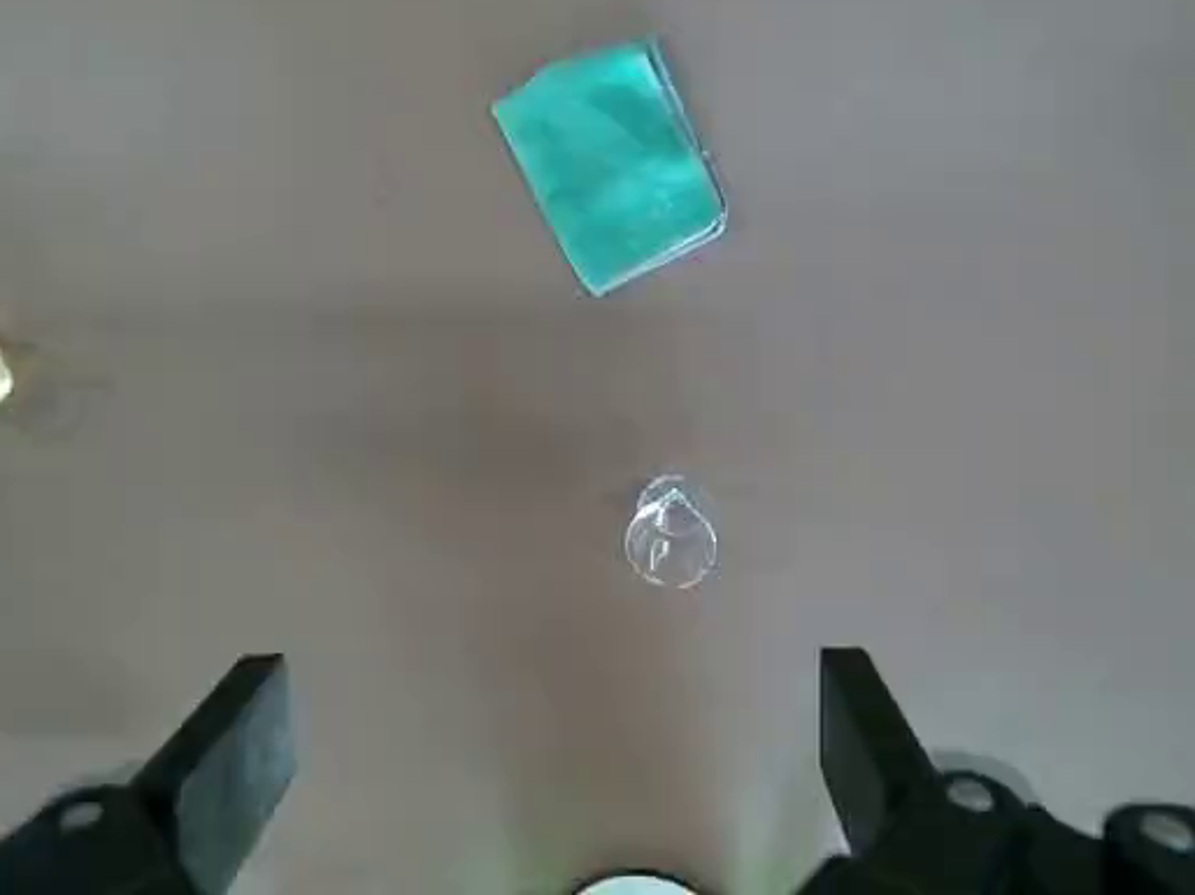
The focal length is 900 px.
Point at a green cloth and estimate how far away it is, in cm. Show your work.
Pixel: (596, 129)
Opposite edges: (565, 60), (663, 263)
Size in pixels = √((663 - 565)² + (263 - 60)²) = 225 px
True size ≈ 14.9 cm
Depth = focal length × true size / size in pixels = 900 × 14.9 / 225 = 59.6 cm
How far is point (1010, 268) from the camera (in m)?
0.60
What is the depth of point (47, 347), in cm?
68.5
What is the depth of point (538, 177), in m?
0.61
